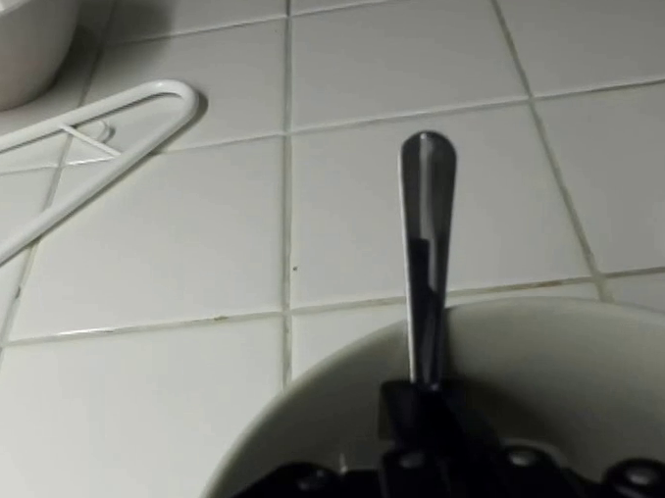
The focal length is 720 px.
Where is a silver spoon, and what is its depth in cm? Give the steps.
Location: (431, 160)
Opposite edges: (428, 131), (428, 388)
Apparent span = 388 - 131 = 257 px
Real span ≈ 5.9 cm
Depth = focal length · real span / apparent span = 720 · 5.9 / 257 = 16.5 cm
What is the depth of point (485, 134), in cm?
31.3
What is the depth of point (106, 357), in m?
0.268
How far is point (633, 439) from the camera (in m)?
0.175
